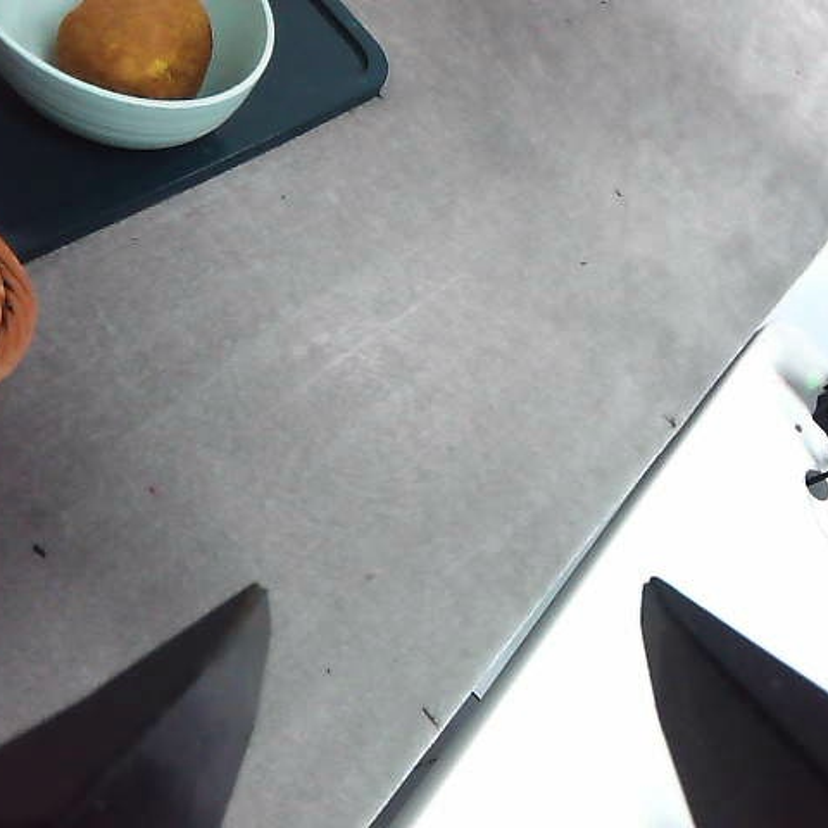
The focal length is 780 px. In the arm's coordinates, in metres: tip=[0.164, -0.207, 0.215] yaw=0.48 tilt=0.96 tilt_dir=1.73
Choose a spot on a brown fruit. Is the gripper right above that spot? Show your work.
Brown fruit: at (131, 47)
Spot straight below the gripper: (240, 756)
Error right in the image ≈ -0.089 m
Error up in the image ≈ 0.256 m
Image right, in the arm's axes = (cos(yaw), sin(yaw)) = (cos(0.48), sin(0.48)) = (0.887, 0.462)
Image up, in the arm's axes = (-sin(yaw), cos(yaw)) = (-0.462, 0.887)
Move = error right × image right + error up × image up = -0.089 × (0.887, 0.462) + 0.256 × (-0.462, 0.887) = (-0.197, 0.186) m
Goal = tip + move = (0.164, -0.207) + (-0.197, 0.186) = (-0.033, -0.021) m
Distance to move = √((-0.197)² + 0.186²) = 0.271 m
Lined up (within 0.02 m)? 0.271 ≥ 0.02, so no
